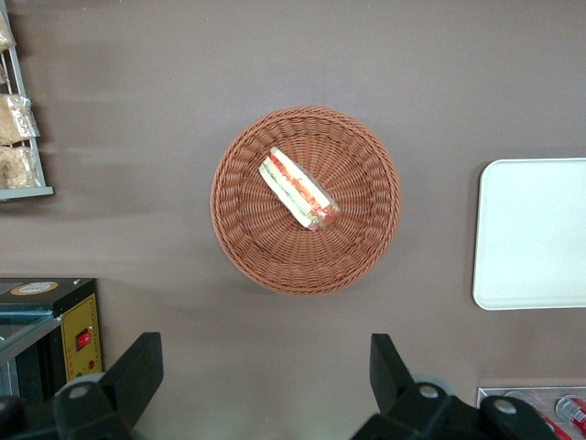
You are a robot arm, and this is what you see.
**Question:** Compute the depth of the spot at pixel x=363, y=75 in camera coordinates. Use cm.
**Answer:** 57.2 centimetres

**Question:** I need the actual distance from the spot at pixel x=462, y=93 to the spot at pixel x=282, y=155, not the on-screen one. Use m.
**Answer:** 0.317 metres

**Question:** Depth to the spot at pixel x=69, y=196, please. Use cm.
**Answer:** 59.5 centimetres

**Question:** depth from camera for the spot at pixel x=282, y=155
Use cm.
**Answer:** 53.6 centimetres

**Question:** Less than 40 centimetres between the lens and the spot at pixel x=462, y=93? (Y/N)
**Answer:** N

